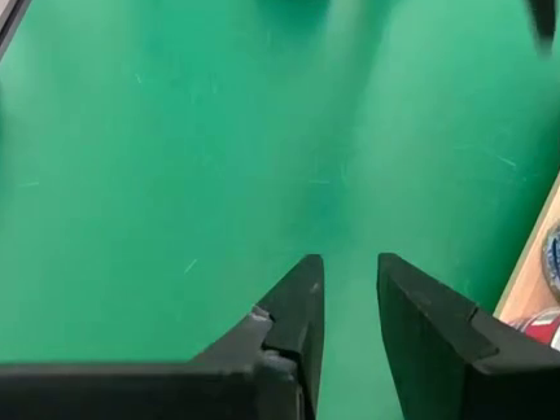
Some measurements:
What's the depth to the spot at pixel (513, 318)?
26.3 centimetres.

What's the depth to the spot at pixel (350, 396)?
28.5 centimetres.

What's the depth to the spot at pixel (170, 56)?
37.8 centimetres.

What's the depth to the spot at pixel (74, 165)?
33.8 centimetres.

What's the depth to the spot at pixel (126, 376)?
3.6 centimetres.

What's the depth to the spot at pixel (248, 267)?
31.3 centimetres.

